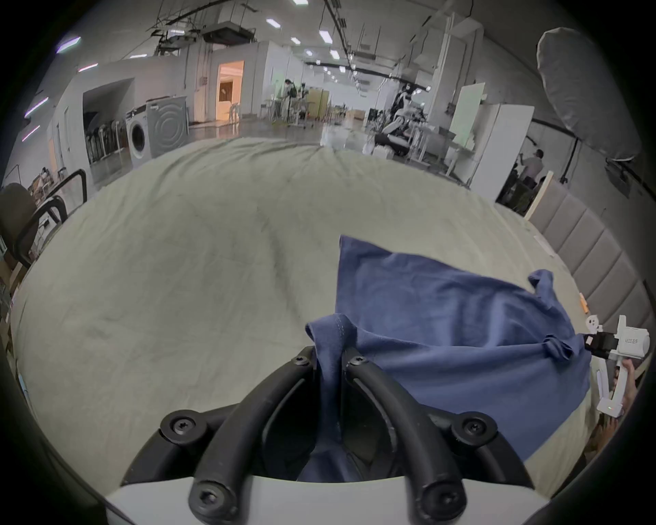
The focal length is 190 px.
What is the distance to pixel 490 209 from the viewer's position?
0.58 m

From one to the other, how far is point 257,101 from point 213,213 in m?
6.89

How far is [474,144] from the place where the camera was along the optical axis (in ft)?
7.86

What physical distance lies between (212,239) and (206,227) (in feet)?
0.10

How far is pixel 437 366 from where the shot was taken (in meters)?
0.13

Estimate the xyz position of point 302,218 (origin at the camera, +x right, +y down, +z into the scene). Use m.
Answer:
(-0.037, -0.064, 0.274)

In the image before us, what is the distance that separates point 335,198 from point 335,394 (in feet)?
1.03

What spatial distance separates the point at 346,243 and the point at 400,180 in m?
0.39

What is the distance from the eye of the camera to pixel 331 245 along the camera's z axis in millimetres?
242

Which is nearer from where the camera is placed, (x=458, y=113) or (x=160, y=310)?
(x=160, y=310)

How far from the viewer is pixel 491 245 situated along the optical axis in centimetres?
35.3

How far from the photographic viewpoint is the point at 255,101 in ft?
14.63

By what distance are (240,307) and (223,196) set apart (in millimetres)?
230

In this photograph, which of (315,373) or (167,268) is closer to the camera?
(315,373)

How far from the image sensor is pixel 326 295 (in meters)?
0.19

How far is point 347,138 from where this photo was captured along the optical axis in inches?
152.99

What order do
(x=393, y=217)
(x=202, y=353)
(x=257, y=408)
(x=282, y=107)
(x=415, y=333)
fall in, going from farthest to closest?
(x=282, y=107), (x=393, y=217), (x=415, y=333), (x=202, y=353), (x=257, y=408)

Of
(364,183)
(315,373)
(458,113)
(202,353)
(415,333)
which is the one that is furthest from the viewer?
(458,113)

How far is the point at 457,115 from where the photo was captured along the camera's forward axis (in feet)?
8.74

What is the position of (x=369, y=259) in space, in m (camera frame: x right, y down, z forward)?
(0.049, -0.005, 0.226)

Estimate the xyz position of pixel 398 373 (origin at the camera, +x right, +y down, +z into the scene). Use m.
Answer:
(0.055, 0.085, 0.130)

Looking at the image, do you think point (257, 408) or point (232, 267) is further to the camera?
point (232, 267)

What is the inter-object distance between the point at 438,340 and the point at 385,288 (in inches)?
3.01
